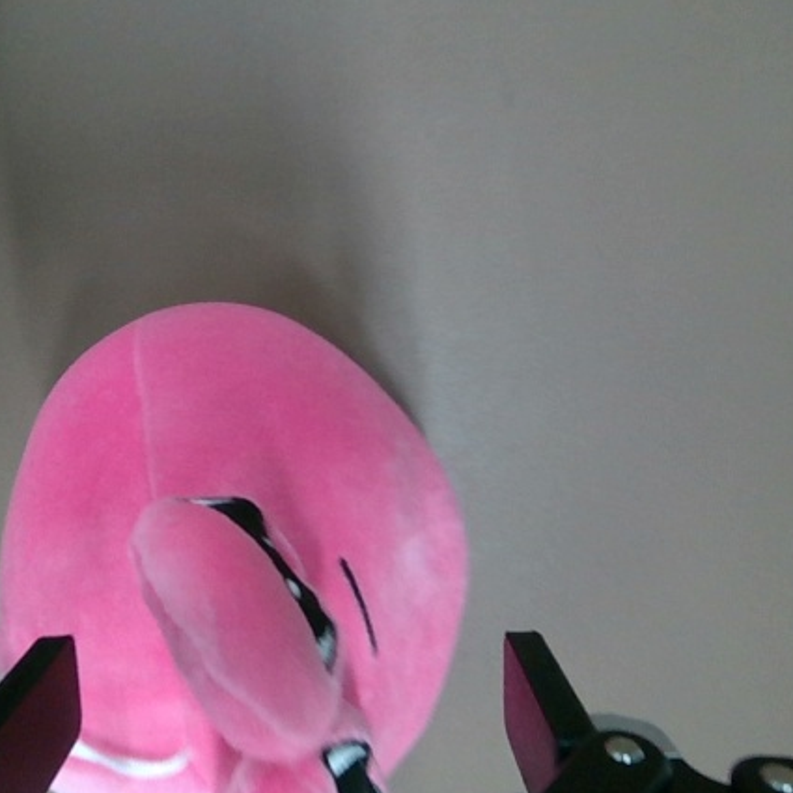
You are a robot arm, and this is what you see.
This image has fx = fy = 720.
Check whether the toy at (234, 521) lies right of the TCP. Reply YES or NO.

NO

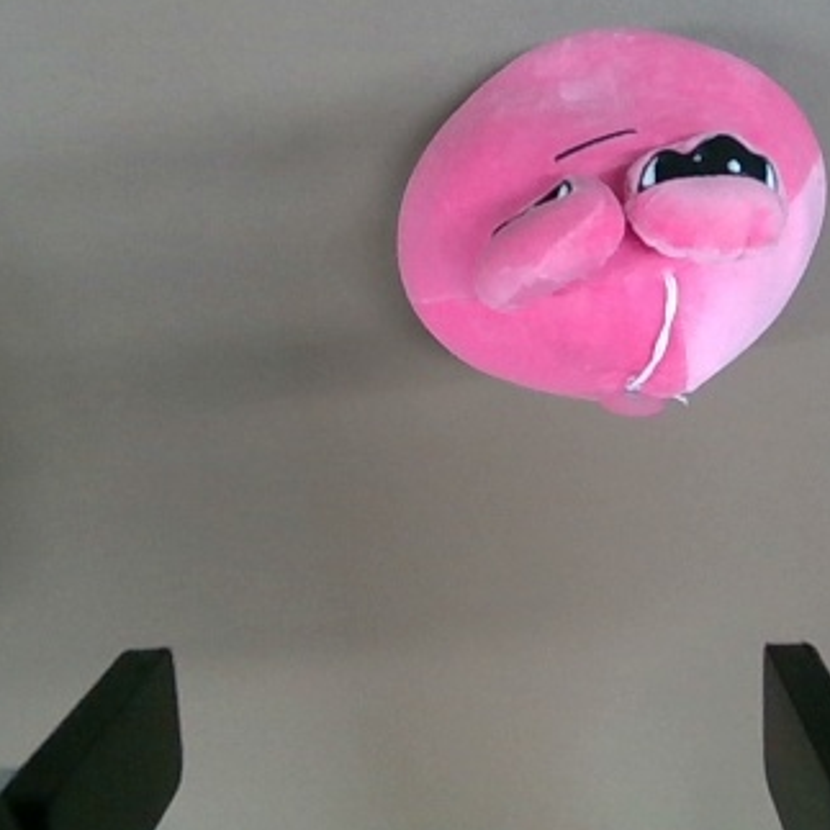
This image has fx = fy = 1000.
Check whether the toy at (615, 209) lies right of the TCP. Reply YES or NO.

YES

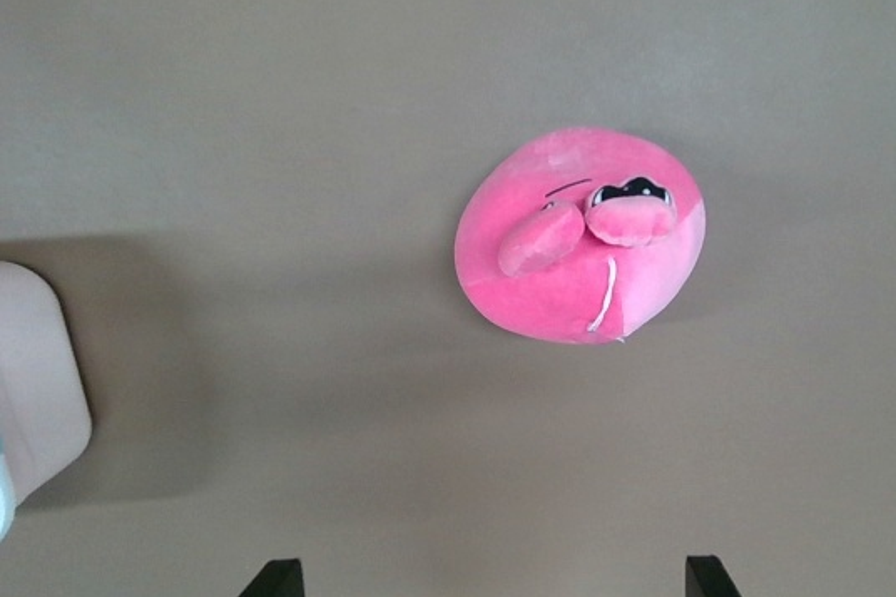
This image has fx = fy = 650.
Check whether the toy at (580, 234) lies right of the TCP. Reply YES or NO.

YES

